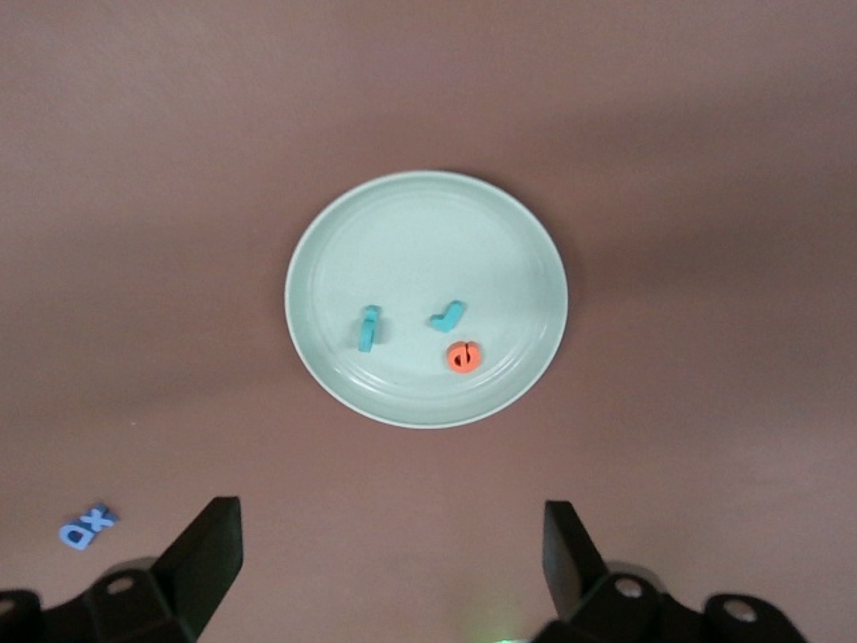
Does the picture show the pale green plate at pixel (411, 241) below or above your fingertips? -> above
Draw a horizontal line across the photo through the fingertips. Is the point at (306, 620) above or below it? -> below
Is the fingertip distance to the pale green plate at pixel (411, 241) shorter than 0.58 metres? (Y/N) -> Y
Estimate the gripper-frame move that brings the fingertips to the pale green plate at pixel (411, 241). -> 0.001 metres left, 0.093 metres up, 0.215 metres forward
